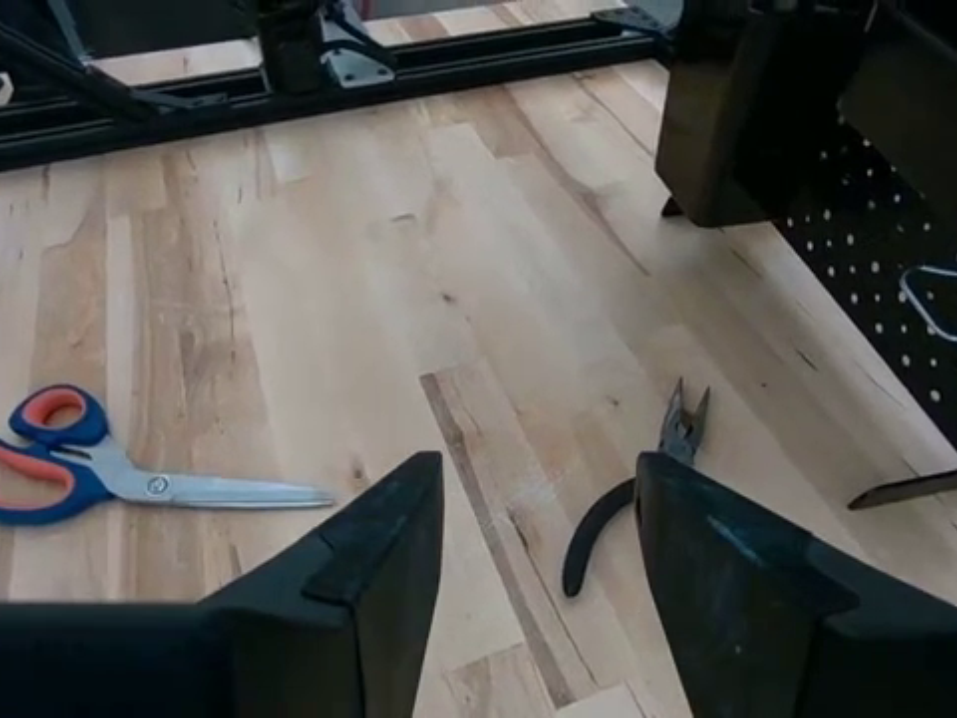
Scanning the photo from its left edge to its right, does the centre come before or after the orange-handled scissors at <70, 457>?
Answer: after
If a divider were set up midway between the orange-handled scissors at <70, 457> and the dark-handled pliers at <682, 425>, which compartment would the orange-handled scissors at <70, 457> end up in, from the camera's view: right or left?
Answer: left
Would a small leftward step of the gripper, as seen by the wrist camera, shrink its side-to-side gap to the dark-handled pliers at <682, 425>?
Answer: no
